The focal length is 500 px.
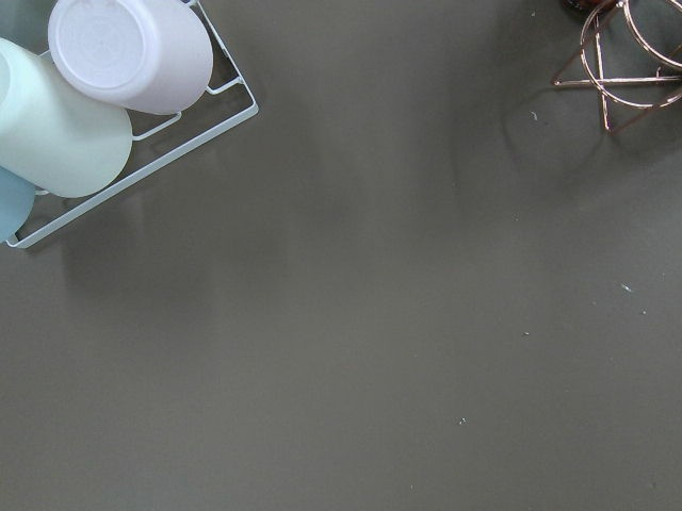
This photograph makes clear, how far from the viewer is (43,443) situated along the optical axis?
1.289 feet

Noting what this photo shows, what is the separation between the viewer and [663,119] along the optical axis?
405 mm

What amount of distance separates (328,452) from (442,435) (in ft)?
0.295

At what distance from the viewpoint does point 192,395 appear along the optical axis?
394 mm

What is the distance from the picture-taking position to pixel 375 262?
0.399m

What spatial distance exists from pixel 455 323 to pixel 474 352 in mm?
27

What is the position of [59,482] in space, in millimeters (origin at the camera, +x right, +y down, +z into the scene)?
(-223, 178, 390)

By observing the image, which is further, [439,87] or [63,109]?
[439,87]

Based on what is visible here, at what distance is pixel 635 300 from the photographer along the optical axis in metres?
0.392

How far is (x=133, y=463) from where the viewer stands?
39.0 cm

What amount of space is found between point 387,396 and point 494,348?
93 millimetres

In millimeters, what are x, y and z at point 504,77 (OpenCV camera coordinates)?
(135, -150, 410)

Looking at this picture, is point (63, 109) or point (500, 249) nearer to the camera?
point (63, 109)

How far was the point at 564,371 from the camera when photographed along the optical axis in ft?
1.273

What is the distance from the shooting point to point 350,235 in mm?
402

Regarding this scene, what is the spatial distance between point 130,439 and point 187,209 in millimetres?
189

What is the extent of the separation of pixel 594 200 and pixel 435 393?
0.201 meters

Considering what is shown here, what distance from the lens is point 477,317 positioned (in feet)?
1.291

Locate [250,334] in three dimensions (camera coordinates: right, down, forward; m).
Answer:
(-0.073, 0.061, 0.397)

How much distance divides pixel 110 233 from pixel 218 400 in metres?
0.163
